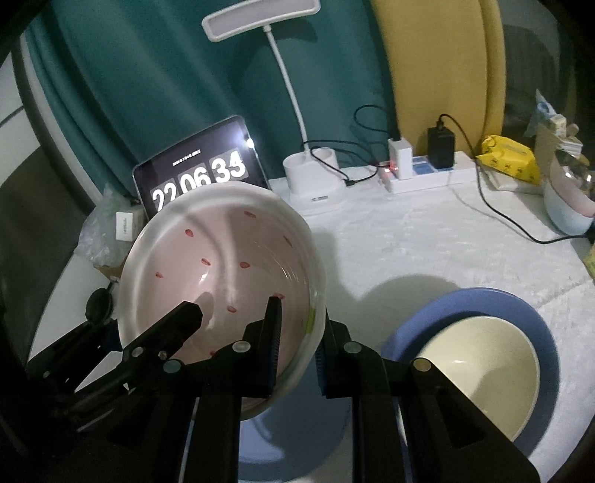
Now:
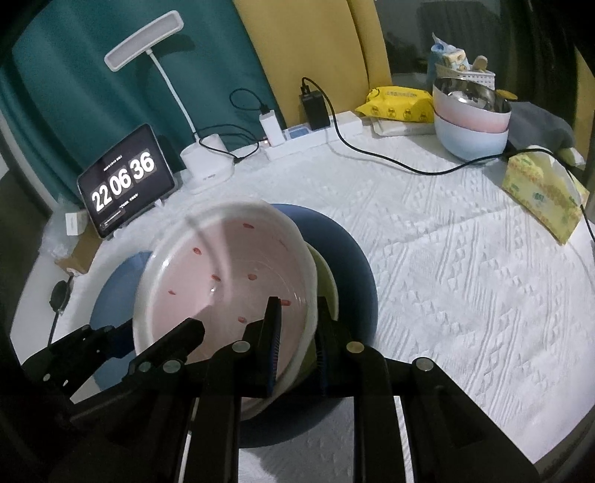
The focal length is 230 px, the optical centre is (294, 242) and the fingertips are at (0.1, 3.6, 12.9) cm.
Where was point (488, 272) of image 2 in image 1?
[574, 337]
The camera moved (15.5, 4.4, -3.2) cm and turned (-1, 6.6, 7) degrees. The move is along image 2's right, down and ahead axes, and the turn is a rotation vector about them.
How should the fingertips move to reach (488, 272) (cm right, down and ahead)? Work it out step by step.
Same point in image 1: (574, 337)
Lens distortion: too large to triangulate
Estimated depth ~ 15.6 cm
Right of the camera ~ 18.2 cm
Down from the camera ~ 2.8 cm
From the fingertips = (right, down, depth) - fingertips = (18.2, 2.8, 15.6) - (0.1, 3.6, 12.9) = (18.1, -0.8, 2.7) cm
Would closing now pinch that exact spot? no
